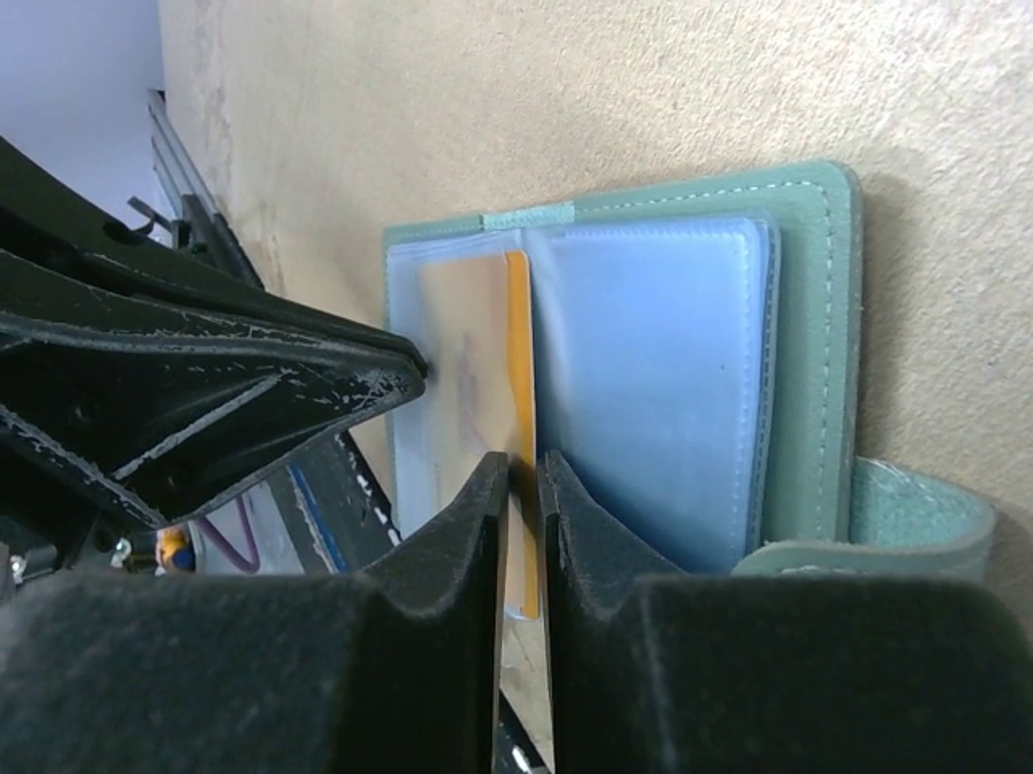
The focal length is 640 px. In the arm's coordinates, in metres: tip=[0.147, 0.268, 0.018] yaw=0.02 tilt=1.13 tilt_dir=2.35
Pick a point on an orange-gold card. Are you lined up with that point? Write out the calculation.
Orange-gold card: at (518, 323)
Spot straight below the gripper: (524, 462)
Offset right in the image ≈ 0.000 m
Offset up in the image ≈ 0.033 m
Image right, in the arm's axes = (cos(yaw), sin(yaw)) = (cos(0.02), sin(0.02)) = (1.000, 0.020)
Image up, in the arm's axes = (-sin(yaw), cos(yaw)) = (-0.020, 1.000)
Move = offset right × image right + offset up × image up = 0.000 × (1.000, 0.020) + 0.033 × (-0.020, 1.000) = (-0.001, 0.033) m
Goal = tip + move = (0.147, 0.268) + (-0.001, 0.033) = (0.146, 0.301) m
Length of the move = √((-0.001)² + 0.033²) = 0.033 m
Lined up (within 0.02 m)? 0.033 ≥ 0.02, so no
